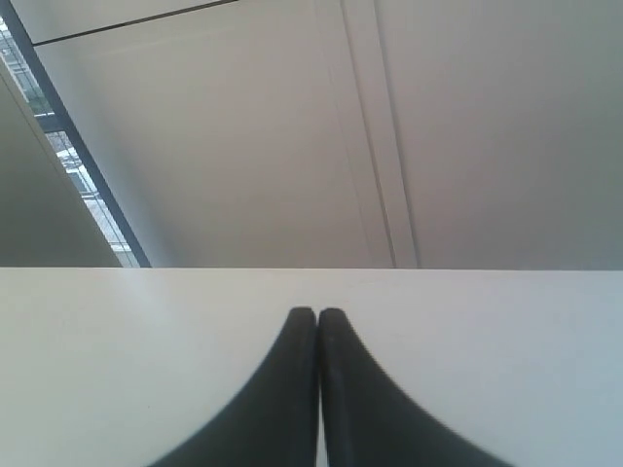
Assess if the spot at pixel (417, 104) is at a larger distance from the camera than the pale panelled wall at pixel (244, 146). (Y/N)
N
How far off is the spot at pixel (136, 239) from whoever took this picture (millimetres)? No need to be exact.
~1628 mm
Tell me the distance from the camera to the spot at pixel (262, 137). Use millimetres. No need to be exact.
~1213 mm
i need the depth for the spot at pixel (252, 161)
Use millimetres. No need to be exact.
~1269 mm
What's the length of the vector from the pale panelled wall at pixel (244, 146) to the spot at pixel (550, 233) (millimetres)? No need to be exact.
~763 mm
